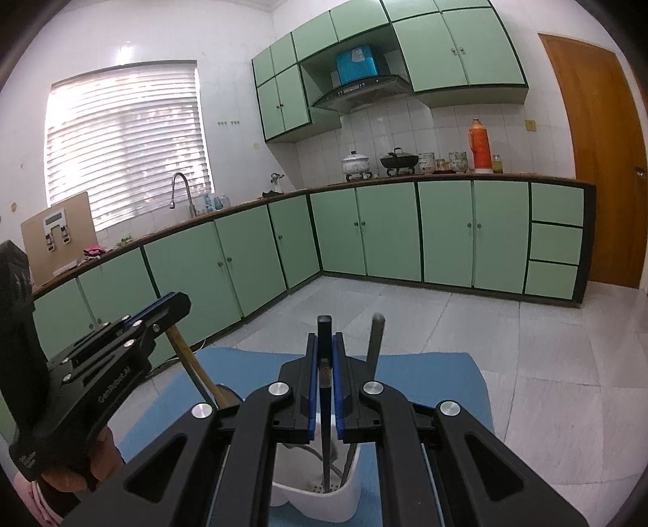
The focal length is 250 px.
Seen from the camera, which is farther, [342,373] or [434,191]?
[434,191]

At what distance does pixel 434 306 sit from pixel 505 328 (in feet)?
1.612

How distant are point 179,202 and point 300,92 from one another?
1.378 m

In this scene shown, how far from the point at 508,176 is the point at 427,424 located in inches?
59.53

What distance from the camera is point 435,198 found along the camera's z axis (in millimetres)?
1383

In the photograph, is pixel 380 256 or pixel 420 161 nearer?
pixel 420 161

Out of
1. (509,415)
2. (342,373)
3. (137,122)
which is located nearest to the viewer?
(342,373)

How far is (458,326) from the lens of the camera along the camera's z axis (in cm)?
121.4

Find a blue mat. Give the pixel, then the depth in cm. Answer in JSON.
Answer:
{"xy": [446, 377], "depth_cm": 34.3}

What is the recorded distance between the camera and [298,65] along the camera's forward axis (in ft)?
5.282

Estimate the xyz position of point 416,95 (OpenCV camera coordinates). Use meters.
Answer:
(0.613, -1.193, 1.240)

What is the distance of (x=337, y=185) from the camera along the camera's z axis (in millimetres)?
1816

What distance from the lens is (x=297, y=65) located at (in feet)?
5.285

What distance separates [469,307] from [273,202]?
1.533 metres

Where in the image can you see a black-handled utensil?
(324, 389)

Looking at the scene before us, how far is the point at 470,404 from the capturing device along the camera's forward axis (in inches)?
11.02

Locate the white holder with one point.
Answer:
(340, 501)

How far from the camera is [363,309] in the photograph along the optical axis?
5.226 ft

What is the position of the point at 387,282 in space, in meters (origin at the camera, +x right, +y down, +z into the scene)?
(0.496, 0.051, 1.902)

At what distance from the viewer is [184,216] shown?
1742 millimetres
